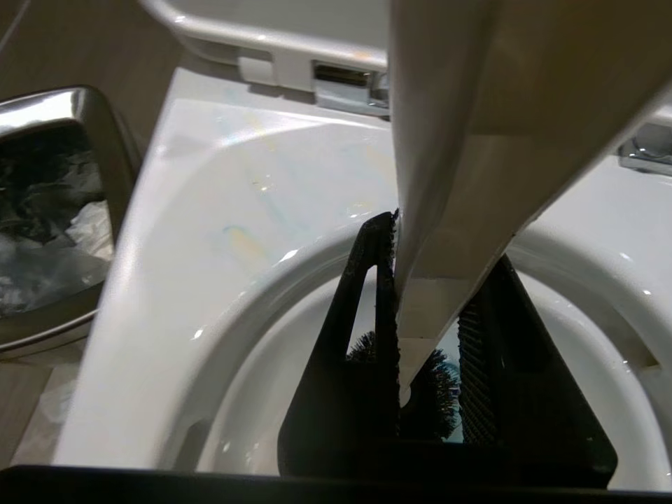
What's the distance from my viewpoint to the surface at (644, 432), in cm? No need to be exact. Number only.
24
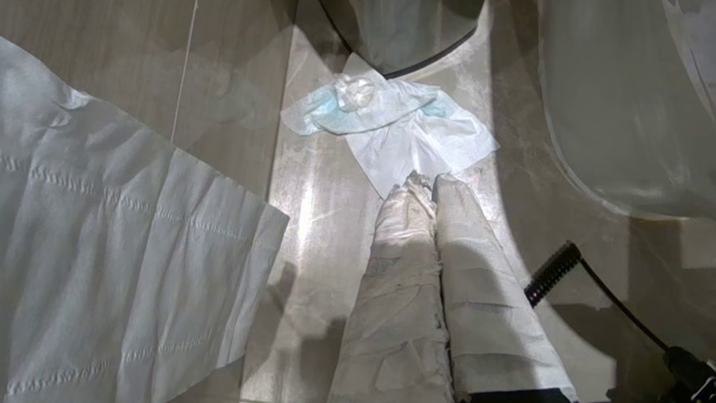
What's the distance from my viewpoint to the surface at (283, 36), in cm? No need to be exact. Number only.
64
